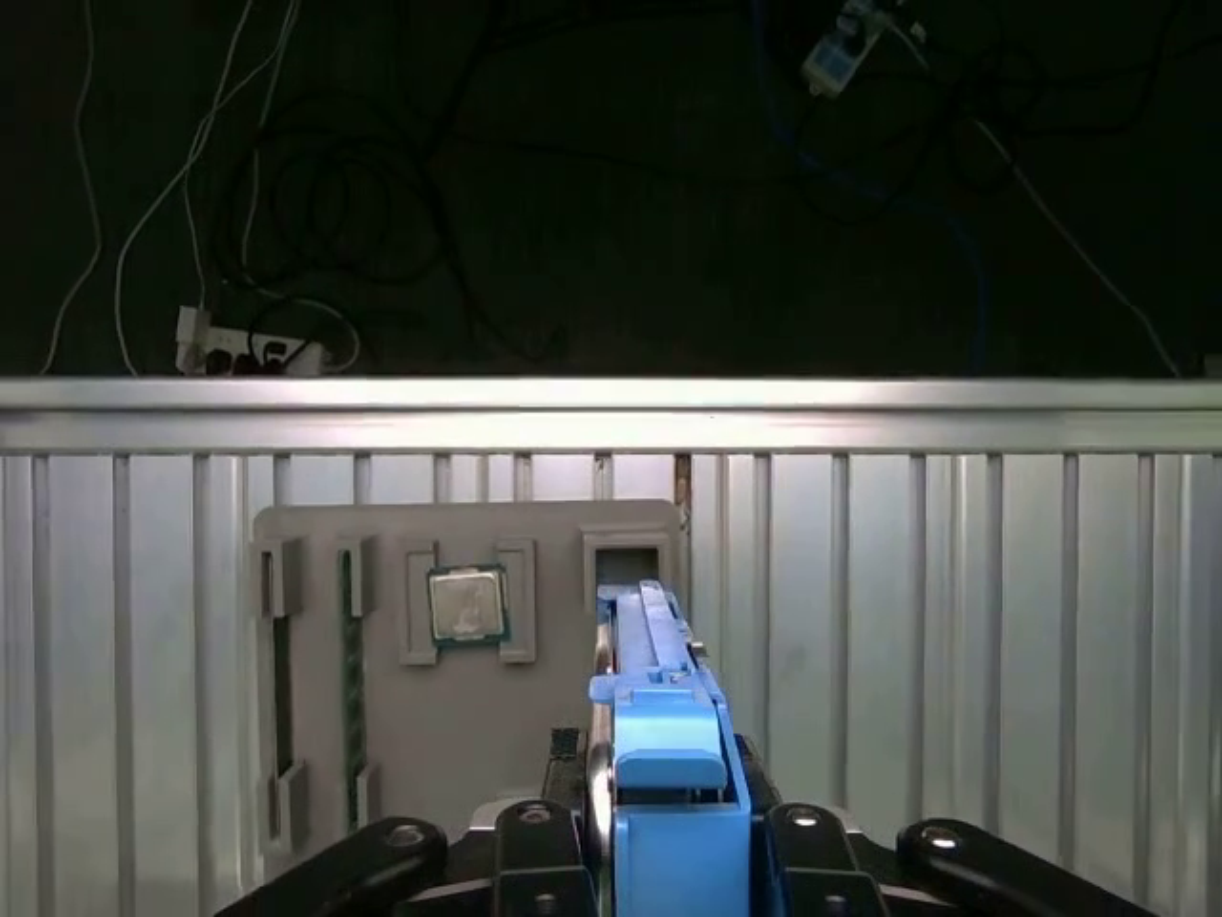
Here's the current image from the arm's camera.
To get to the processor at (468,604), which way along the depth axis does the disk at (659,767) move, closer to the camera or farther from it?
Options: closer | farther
farther
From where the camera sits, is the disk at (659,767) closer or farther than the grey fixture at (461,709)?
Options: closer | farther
closer
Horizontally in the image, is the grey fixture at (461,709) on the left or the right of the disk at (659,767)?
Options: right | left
left
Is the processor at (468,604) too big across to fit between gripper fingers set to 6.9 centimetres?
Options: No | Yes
No
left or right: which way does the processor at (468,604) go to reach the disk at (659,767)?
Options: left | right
right
